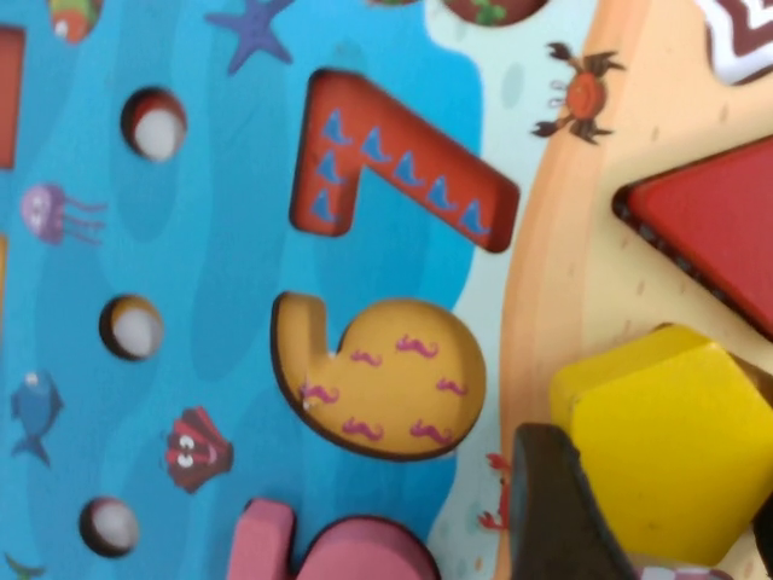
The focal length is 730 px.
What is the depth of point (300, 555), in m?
0.145
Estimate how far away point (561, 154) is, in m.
0.129
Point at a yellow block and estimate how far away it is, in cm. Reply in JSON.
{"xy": [669, 425], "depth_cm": 11.2}
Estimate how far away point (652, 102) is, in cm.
12.6
